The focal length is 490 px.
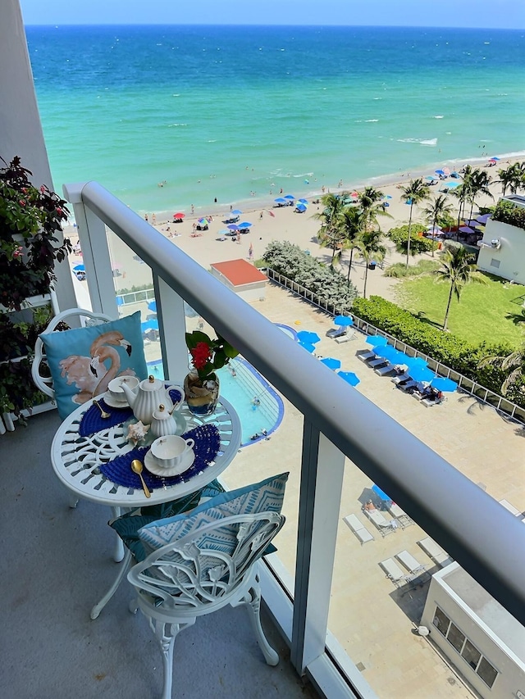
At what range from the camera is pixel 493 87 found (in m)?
44.5

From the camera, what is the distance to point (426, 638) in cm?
107

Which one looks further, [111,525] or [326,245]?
[326,245]

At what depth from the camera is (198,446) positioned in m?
1.16

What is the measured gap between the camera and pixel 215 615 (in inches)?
50.5

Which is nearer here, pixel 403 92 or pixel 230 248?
pixel 230 248

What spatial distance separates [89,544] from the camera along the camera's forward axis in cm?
151

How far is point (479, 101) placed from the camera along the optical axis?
39.7m

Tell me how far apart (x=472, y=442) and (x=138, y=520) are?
11.0m

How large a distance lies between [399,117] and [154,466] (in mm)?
39225

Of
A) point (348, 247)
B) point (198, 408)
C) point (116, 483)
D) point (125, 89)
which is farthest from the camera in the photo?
point (125, 89)

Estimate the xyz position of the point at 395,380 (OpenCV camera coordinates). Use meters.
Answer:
(3.32, 0.78, 12.23)

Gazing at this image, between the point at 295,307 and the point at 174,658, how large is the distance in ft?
46.7

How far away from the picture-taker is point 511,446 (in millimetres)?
10688

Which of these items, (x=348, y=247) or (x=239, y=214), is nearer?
(x=348, y=247)

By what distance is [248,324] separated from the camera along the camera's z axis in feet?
3.07

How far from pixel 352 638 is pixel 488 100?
157ft

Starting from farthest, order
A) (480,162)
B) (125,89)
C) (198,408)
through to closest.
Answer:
(125,89)
(480,162)
(198,408)

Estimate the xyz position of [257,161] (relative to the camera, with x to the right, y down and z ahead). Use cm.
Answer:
(-29, -1020, 2666)

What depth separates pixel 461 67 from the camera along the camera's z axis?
5262cm

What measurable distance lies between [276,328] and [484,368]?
13.1 meters

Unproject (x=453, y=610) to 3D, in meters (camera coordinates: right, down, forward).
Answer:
(0.40, 0.55, 1.04)

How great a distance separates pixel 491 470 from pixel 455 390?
2.61 metres
